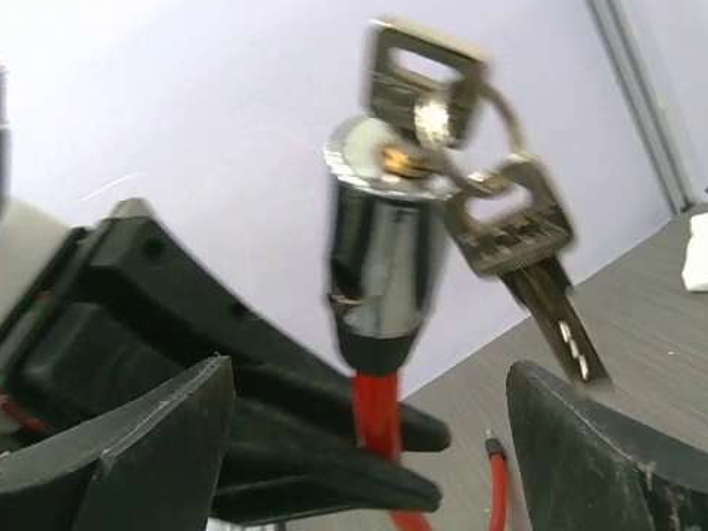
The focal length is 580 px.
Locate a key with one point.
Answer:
[422,67]

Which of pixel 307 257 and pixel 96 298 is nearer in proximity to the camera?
pixel 96 298

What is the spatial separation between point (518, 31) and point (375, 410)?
0.729 meters

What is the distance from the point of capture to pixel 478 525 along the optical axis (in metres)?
0.518

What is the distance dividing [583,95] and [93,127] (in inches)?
25.11

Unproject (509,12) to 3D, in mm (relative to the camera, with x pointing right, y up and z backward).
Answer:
(203, 328, -762)

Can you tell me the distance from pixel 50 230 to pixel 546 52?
2.471 ft

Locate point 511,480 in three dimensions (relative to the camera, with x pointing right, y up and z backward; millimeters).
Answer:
(153, -208, -544)

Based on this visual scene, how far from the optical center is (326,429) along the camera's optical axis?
0.613ft

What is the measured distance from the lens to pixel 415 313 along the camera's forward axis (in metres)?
0.142

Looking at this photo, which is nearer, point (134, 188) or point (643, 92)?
point (134, 188)

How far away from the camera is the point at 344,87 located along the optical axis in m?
0.748

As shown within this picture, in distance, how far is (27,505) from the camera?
0.063m

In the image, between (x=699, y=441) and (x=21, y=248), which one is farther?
(x=699, y=441)

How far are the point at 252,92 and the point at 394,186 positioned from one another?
0.651 metres

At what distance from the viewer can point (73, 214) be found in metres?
0.728

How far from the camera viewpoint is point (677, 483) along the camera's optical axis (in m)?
0.067

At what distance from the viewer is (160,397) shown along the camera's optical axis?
112mm
